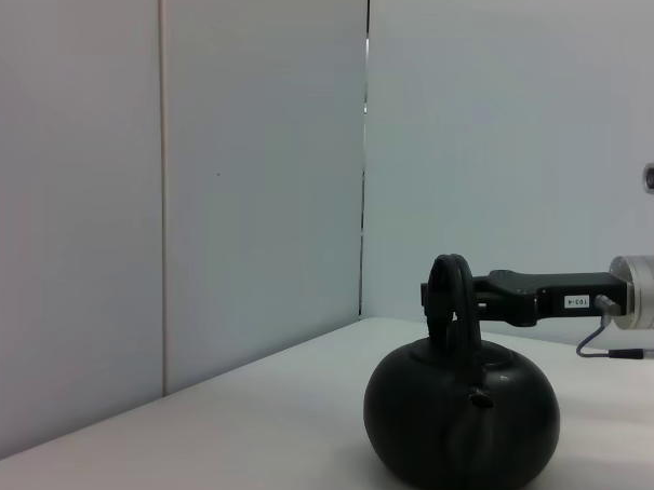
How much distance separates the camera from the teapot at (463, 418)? 41.2 cm
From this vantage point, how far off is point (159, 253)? 61.3 cm
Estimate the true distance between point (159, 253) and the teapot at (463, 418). 32.9 cm
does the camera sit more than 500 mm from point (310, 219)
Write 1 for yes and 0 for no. 1
